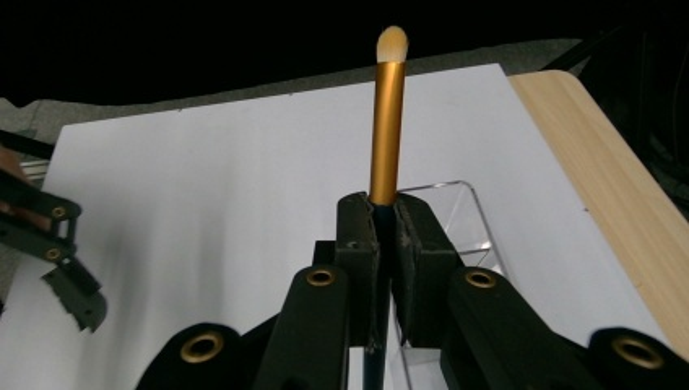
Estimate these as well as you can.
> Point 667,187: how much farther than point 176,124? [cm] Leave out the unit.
76.5
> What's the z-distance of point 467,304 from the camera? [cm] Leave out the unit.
6.2
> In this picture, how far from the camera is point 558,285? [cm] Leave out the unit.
28.3
